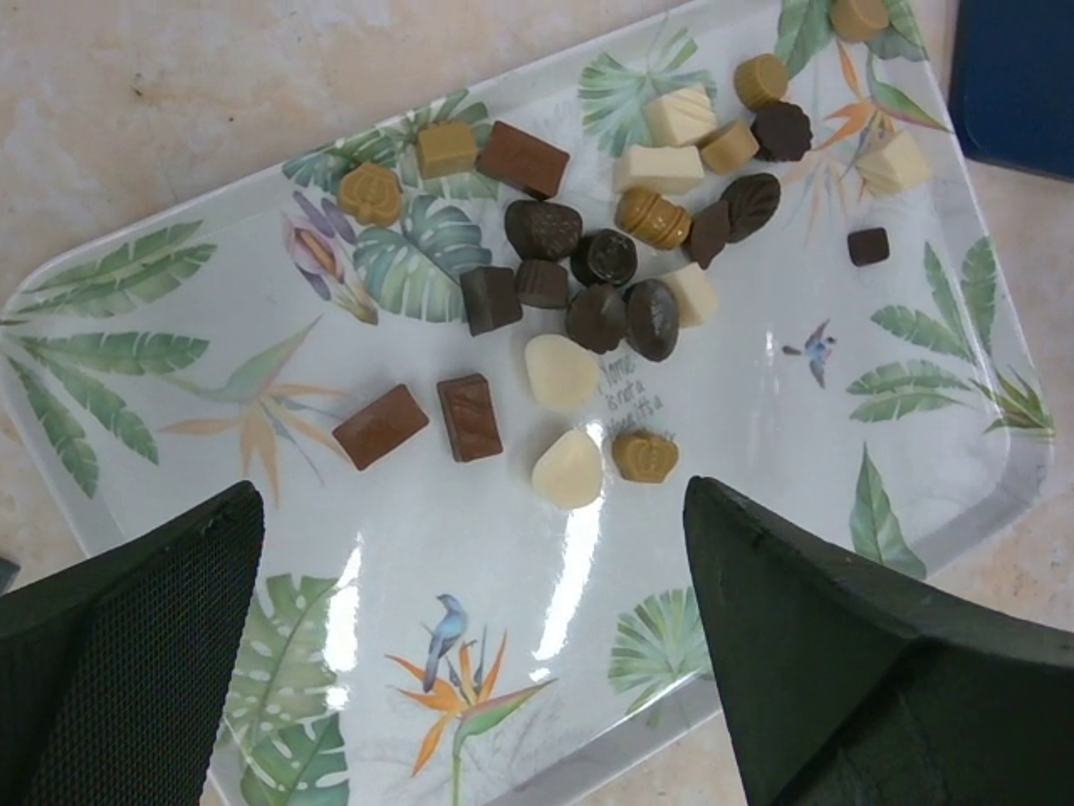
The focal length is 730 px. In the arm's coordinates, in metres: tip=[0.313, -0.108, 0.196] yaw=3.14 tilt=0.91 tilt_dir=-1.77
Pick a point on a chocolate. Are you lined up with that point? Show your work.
Chocolate: pixel (370, 435)
Where the gripper would land if lowered straight down: (384, 454)
Offset right in the picture ~ -0.006 m
Offset up in the picture ~ 0.008 m
Picture right, in the arm's axes = (cos(yaw), sin(yaw)) = (cos(3.14), sin(3.14)) = (-1.000, 0.002)
Picture up, in the arm's axes = (-sin(yaw), cos(yaw)) = (-0.002, -1.000)
Move = offset right * picture right + offset up * picture up = -0.006 * (-1.000, 0.002) + 0.008 * (-0.002, -1.000) = (0.006, -0.008) m
Goal = tip + move = (0.313, -0.108) + (0.006, -0.008) = (0.319, -0.116) m
Length of the move = sqrt(0.006**2 + (-0.008)**2) = 0.010 m
Lined up (within 0.02 m)? 0.010 < 0.02, so yes
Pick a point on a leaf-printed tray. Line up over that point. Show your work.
Leaf-printed tray: pixel (474, 620)
Where the gripper would land if lowered straight down: (384, 454)
Offset right in the picture ~ 0.043 m
Offset up in the picture ~ -0.077 m
Picture right, in the arm's axes = (cos(yaw), sin(yaw)) = (cos(3.14), sin(3.14)) = (-1.000, 0.002)
Picture up, in the arm's axes = (-sin(yaw), cos(yaw)) = (-0.002, -1.000)
Move = offset right * picture right + offset up * picture up = 0.043 * (-1.000, 0.002) + (-0.077) * (-0.002, -1.000) = (-0.043, 0.077) m
Goal = tip + move = (0.313, -0.108) + (-0.043, 0.077) = (0.270, -0.031) m
Length of the move = sqrt((-0.043)**2 + 0.077**2) = 0.088 m
Already lined up (within 0.02 m)? 0.088 >= 0.02, so no
